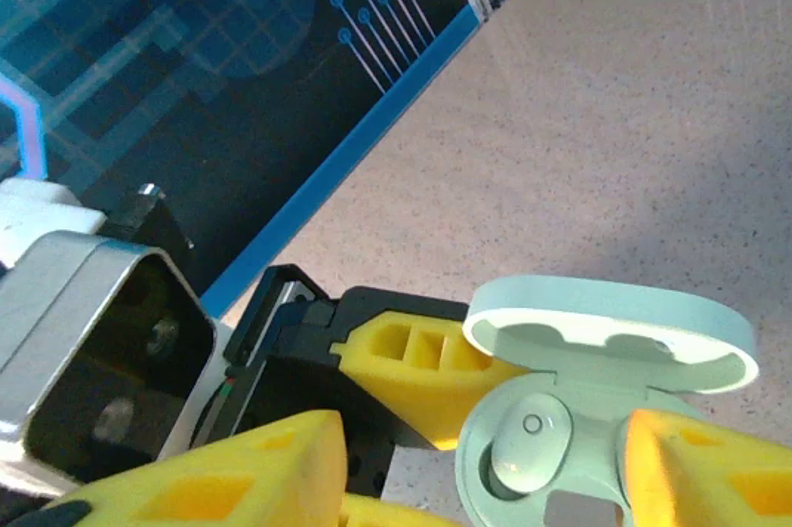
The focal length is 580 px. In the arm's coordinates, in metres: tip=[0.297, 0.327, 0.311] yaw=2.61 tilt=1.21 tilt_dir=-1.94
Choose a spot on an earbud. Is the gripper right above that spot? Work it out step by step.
Earbud: at (535, 432)
Where the gripper would land: (553, 501)
Error right in the picture ≈ -0.002 m
Error up in the picture ≈ 0.014 m
Picture right, in the arm's axes = (cos(yaw), sin(yaw)) = (cos(2.61), sin(2.61)) = (-0.862, 0.507)
Picture up, in the arm's axes = (-sin(yaw), cos(yaw)) = (-0.507, -0.862)
Move = error right × picture right + error up × picture up = -0.002 × (-0.862, 0.507) + 0.014 × (-0.507, -0.862) = (-0.005, -0.013) m
Target = tip + move = (0.297, 0.327) + (-0.005, -0.013) = (0.292, 0.314) m
Length of the move = √((-0.005)² + (-0.013)²) = 0.014 m
Lined up (within 0.02 m)? 0.014 < 0.02, so yes
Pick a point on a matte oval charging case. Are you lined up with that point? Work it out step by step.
Matte oval charging case: at (607, 348)
Where the gripper would land: (553, 501)
Error right in the picture ≈ 0.016 m
Error up in the picture ≈ 0.032 m
Picture right, in the arm's axes = (cos(yaw), sin(yaw)) = (cos(2.61), sin(2.61)) = (-0.862, 0.507)
Picture up, in the arm's axes = (-sin(yaw), cos(yaw)) = (-0.507, -0.862)
Move = error right × picture right + error up × picture up = 0.016 × (-0.862, 0.507) + 0.032 × (-0.507, -0.862) = (-0.030, -0.019) m
Target = tip + move = (0.297, 0.327) + (-0.030, -0.019) = (0.267, 0.308) m
Length of the move = √((-0.030)² + (-0.019)²) = 0.036 m
Lined up (within 0.02 m)? 0.036 ≥ 0.02, so no
